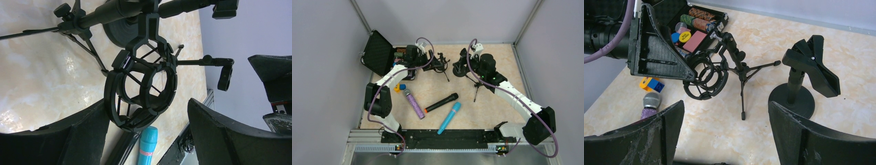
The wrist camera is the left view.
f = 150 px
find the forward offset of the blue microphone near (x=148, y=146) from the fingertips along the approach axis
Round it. 4 centimeters
